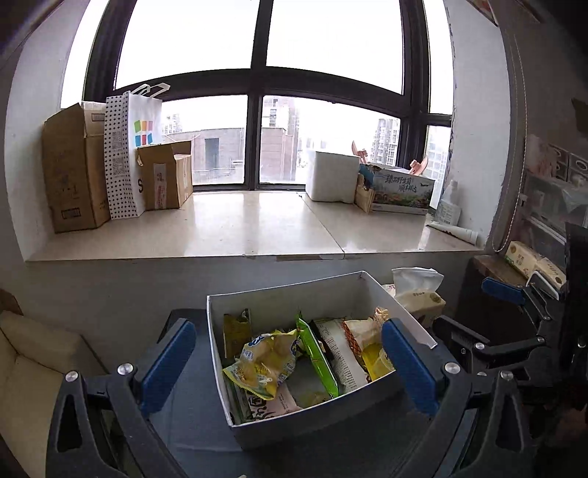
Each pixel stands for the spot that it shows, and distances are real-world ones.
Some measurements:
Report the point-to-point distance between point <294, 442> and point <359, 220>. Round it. 0.59 m
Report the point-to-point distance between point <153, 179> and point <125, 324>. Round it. 0.44 m
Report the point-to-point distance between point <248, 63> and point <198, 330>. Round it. 0.93 m
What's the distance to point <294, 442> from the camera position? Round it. 0.23 m
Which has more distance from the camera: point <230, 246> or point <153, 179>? Point <153, 179>
